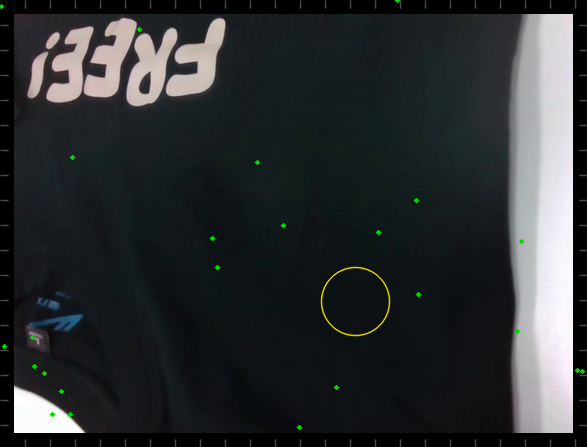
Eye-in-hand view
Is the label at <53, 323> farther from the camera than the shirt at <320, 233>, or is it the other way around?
The label
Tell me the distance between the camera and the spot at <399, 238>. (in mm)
221 millimetres
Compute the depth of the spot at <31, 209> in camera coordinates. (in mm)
351 millimetres
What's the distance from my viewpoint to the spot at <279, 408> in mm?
231 millimetres
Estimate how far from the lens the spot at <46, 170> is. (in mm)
352 millimetres
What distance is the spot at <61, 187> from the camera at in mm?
340 millimetres
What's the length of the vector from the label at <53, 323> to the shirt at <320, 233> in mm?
176 millimetres
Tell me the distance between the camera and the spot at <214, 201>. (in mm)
275 millimetres
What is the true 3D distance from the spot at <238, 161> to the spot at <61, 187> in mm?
138 millimetres
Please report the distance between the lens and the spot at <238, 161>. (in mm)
273 millimetres
